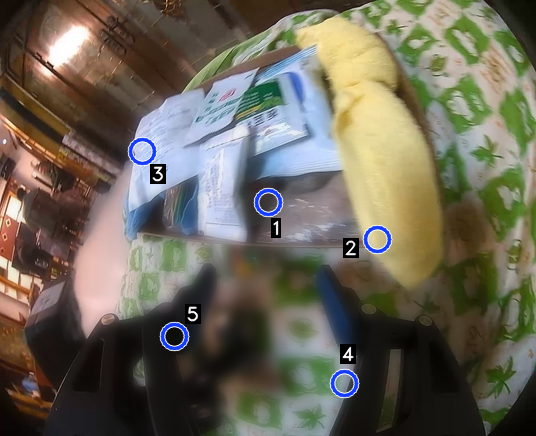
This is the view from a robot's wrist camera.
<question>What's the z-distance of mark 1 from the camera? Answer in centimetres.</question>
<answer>15.0 cm</answer>
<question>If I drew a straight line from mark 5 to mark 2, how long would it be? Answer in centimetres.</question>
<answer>10.0 cm</answer>
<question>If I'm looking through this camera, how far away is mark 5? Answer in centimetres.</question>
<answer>6.5 cm</answer>
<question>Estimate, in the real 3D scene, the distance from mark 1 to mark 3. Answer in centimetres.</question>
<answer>15.9 cm</answer>
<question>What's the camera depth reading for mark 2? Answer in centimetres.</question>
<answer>9.1 cm</answer>
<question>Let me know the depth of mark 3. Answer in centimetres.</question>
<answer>19.2 cm</answer>
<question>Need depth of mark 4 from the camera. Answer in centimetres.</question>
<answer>10.2 cm</answer>
